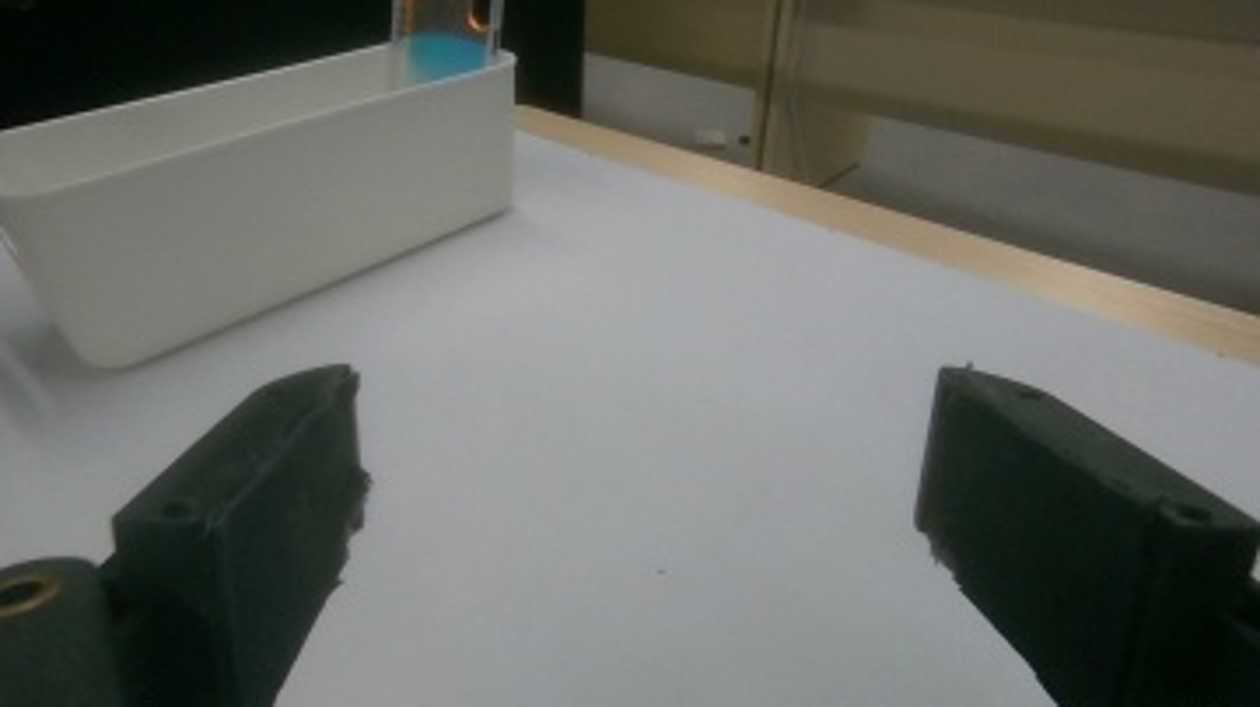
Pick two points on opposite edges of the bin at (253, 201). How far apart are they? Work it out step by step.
True span ≈ 27.1 cm
Edge pixels: (20, 268), (513, 59)
Apparent span = √((513 - 20)² + (268 - 59)²) = 535 px
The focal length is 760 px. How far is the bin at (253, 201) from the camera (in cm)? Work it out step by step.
Distance = focal length · true span / apparent span = 760 · 27.1 / 535 = 38.5 cm
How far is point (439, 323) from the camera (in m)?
0.387
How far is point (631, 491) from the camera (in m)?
0.292
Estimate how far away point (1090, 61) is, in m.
1.347
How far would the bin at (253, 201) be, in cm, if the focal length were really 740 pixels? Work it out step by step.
Distance = focal length · true span / apparent span = 740 · 27.1 / 535 = 37.5 cm
